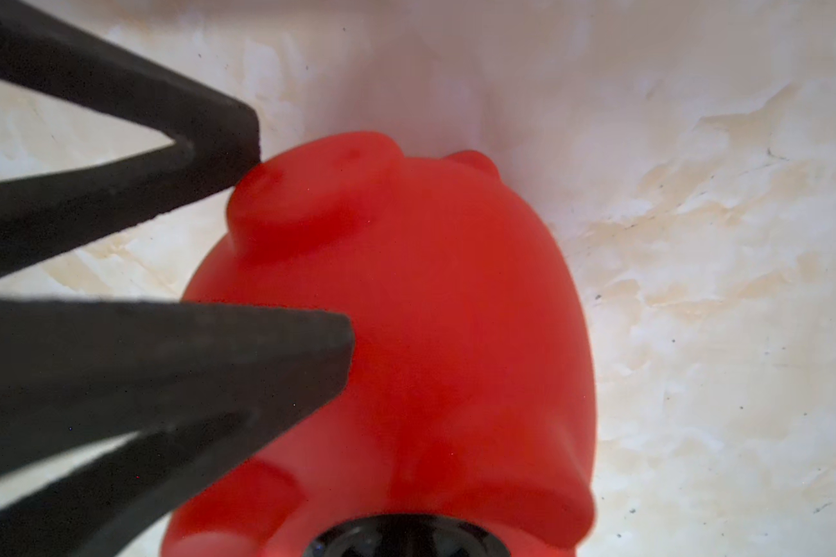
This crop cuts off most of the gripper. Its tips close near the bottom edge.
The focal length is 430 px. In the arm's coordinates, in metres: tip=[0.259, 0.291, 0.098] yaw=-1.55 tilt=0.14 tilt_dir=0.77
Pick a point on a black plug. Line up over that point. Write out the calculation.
Black plug: pixel (334, 556)
Spot straight below the gripper: (430, 352)
Error right in the image ≈ -0.014 m
Error up in the image ≈ 0.004 m
Image right, in the arm's axes = (cos(yaw), sin(yaw)) = (cos(-1.55), sin(-1.55)) = (0.021, -1.000)
Image up, in the arm's axes = (-sin(yaw), cos(yaw)) = (1.000, 0.021)
Move = error right × image right + error up × image up = -0.014 × (0.021, -1.000) + 0.004 × (1.000, 0.021) = (0.004, 0.014) m
Goal = tip + move = (0.259, 0.291) + (0.004, 0.014) = (0.263, 0.305) m
Distance to move = √(0.004² + 0.014²) = 0.015 m
Lined up before moving (within 0.02 m)? 0.015 < 0.02, so yes
